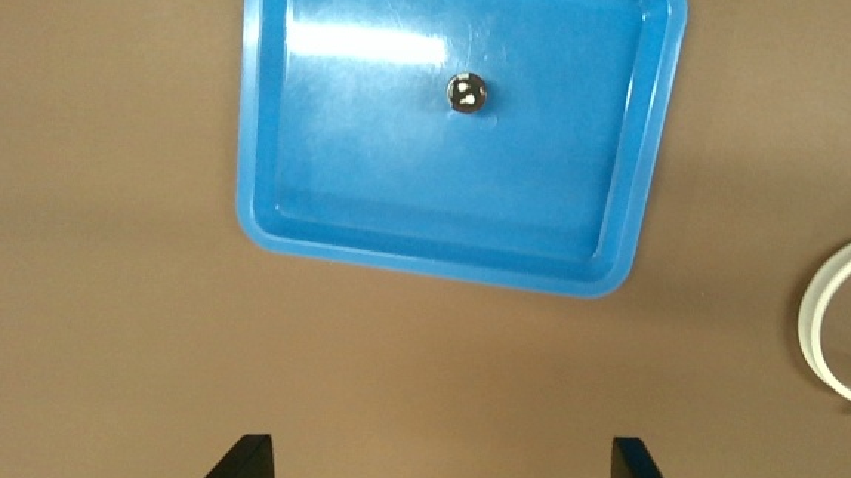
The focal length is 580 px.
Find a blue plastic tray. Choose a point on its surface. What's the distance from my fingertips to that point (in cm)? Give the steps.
Where the fingertips would meet: pixel (442, 468), depth ≈ 16.4 cm
Blue plastic tray: pixel (521, 193), depth ≈ 49.3 cm
Ahead = object depth − fingertip depth = 49.3 − 16.4 = 32.9 cm
Right of the fingertips ≈ 4.8 cm
Down from the fingertips ≈ -11.3 cm
Total distance = √(ahead² + right² + down²) = √(32.9² + 4.8² + (-11.3)²) = 35.1 cm
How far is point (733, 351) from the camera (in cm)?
52.9
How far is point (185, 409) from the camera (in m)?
0.554
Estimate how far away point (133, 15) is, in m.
0.461
